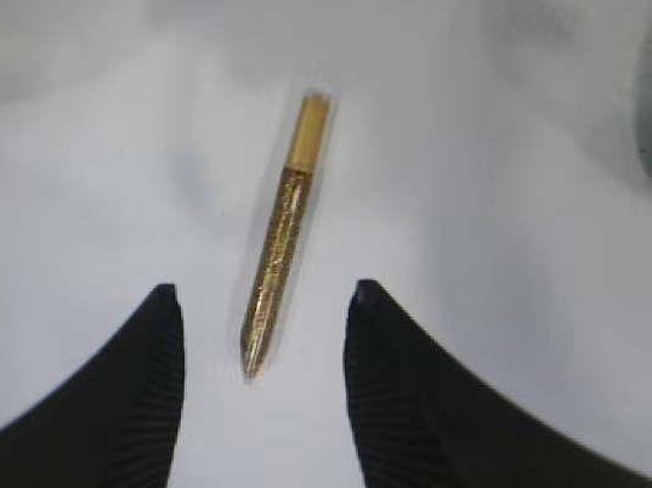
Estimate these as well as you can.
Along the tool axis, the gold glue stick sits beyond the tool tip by 13 cm.
